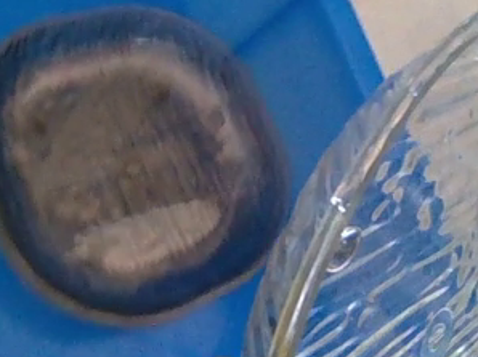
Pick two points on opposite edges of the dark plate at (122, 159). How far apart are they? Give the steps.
Real size: about 13.9 cm
Opposite edges: (56, 17), (197, 299)
Size in pixels = sqrt((197 - 56)^2 + (299 - 17)^2) = 315 px
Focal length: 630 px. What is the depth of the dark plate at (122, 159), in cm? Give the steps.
Distance = focal length * real size / size in pixels = 630 * 13.9 / 315 = 27.8 cm
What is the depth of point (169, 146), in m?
0.305
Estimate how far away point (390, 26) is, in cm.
47.1
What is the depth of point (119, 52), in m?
0.297
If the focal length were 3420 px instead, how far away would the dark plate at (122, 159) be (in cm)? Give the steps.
Distance = focal length * real size / size in pixels = 3420 * 13.9 / 315 = 150.9 cm
